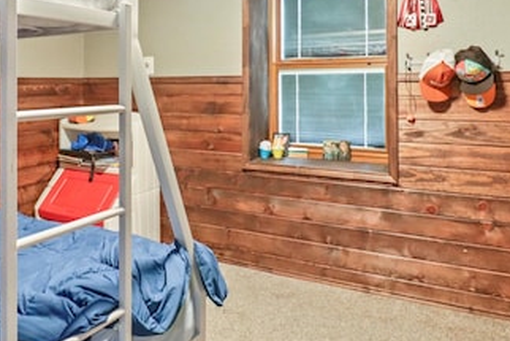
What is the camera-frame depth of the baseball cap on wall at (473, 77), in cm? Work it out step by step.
Edge pixels: (468, 46), (486, 109)
Real size parallel to the image plane ≈ 31.8 cm
Size in pixels = √((486 - 468)² + (109 - 46)²) = 66 px
Focal length ≈ 510 px
Distance = focal length · real size / size in pixels = 510 · 31.8 / 66 = 245.7 cm
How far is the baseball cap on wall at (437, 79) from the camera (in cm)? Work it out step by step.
Edge pixels: (437, 50), (437, 103)
Real size parallel to the image plane ≈ 26.4 cm
Size in pixels = 103 - 50 = 53 px
Distance = focal length · real size / size in pixels = 510 · 26.4 / 53 = 254.0 cm
